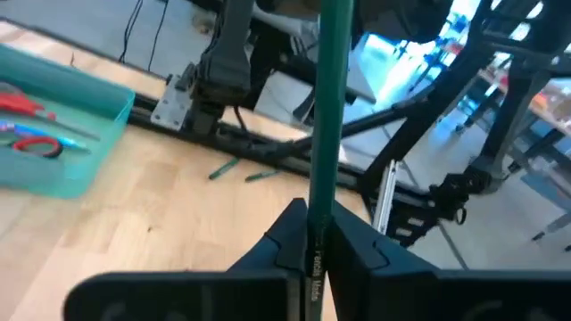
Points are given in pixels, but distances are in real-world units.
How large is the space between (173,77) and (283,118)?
211.2cm

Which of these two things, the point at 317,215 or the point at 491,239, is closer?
the point at 317,215

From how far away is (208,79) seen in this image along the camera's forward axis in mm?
438

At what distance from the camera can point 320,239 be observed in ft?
0.29

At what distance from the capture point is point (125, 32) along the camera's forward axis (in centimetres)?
257.5

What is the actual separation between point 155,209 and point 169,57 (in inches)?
101.93

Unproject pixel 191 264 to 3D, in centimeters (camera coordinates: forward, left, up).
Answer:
(35.0, 11.7, -12.3)

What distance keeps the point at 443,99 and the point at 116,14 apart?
328.9 cm

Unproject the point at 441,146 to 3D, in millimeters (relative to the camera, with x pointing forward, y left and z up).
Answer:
(4016, -2145, 233)

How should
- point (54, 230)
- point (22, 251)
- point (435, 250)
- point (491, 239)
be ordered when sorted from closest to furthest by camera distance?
1. point (22, 251)
2. point (54, 230)
3. point (435, 250)
4. point (491, 239)

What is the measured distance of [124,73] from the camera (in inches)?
22.79

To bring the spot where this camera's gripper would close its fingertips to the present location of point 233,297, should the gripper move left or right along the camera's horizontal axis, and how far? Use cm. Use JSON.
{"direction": "left", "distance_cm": 1.7}

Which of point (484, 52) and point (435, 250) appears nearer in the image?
point (484, 52)

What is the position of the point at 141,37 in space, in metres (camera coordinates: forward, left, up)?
(2.678, 1.369, 1.183)

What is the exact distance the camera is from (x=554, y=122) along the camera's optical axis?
3.47 m

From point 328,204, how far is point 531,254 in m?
3.59

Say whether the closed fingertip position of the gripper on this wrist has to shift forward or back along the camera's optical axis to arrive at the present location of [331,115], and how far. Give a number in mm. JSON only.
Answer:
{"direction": "back", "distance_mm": 34}

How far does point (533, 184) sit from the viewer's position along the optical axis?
12.641 feet

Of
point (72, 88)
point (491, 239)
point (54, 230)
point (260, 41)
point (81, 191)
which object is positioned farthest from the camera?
point (491, 239)

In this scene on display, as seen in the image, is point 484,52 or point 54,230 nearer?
point 54,230

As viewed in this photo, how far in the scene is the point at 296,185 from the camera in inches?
22.09

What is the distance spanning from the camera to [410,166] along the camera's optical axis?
330.3cm

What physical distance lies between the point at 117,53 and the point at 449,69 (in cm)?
254.8

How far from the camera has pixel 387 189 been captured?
580 millimetres

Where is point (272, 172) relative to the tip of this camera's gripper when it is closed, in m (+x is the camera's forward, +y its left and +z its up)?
(0.444, 0.039, 0.001)

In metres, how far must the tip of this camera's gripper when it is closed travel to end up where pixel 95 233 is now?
0.32
